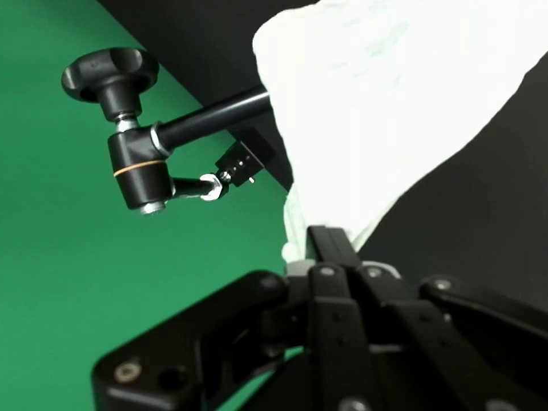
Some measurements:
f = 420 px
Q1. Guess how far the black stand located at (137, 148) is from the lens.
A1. about 308 mm

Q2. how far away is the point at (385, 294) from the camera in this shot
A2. about 116 mm

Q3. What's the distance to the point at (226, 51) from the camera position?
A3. about 479 mm

